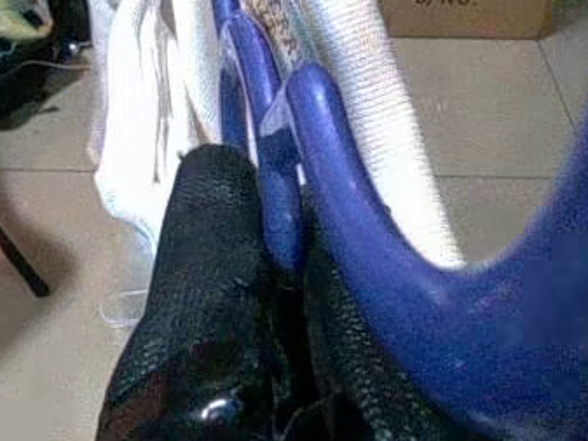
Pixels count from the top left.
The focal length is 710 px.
[request] More than 0.15 meters between the camera and point (264, 229)? Return a boolean.
[reply] false
[request] So is point (487, 272) further from the camera than 0.1 meters, would you say? Return a boolean.
[reply] false
[request] Next, the distance between point (267, 384) and point (264, 229). Give it in m.
[reply] around 0.018 meters
[request] What's the distance from my viewpoint to point (257, 183), in m?
[reply] around 0.080 meters
[request] Estimate the real-world distance between point (246, 393) and point (299, 114). Give it in m.
[reply] around 0.027 meters
[request] Distance, point (257, 183) to point (487, 272), in m?
[reply] around 0.027 meters
[request] What's the distance from my viewpoint to point (540, 420), in m?
[reply] around 0.067 meters
